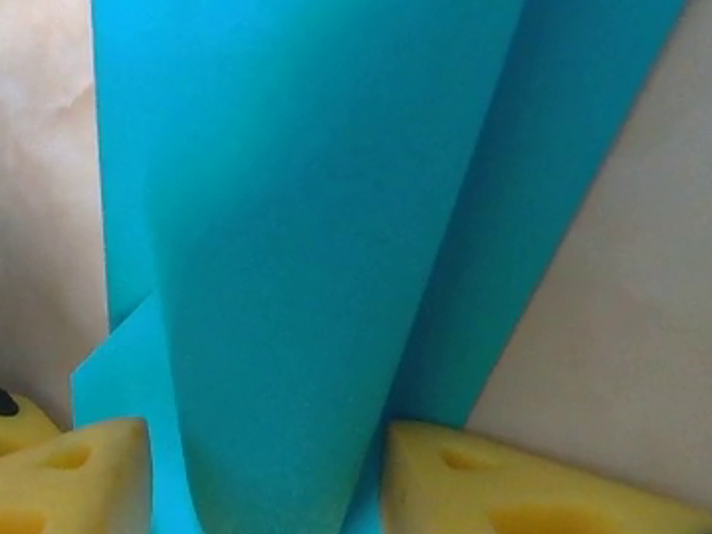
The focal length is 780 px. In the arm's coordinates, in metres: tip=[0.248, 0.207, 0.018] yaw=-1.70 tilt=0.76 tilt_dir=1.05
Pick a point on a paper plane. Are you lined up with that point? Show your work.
Paper plane: pixel (326, 175)
Going straight down, the gripper lands at: (271, 458)
Offset right in the image ~ 0.014 m
Offset up in the image ~ 0.038 m
Image right, in the arm's axes = (cos(yaw), sin(yaw)) = (cos(-1.70), sin(-1.70)) = (-0.129, -0.992)
Image up, in the arm's axes = (-sin(yaw), cos(yaw)) = (0.992, -0.129)
Move = offset right * image right + offset up * image up = 0.014 * (-0.129, -0.992) + 0.038 * (0.992, -0.129) = (0.036, -0.019) m
Goal = tip + move = (0.248, 0.207) + (0.036, -0.019) = (0.284, 0.188) m
Distance to move = sqrt(0.036**2 + (-0.019)**2) = 0.041 m
Lined up (within 0.02 m)? 0.041 >= 0.02, so no
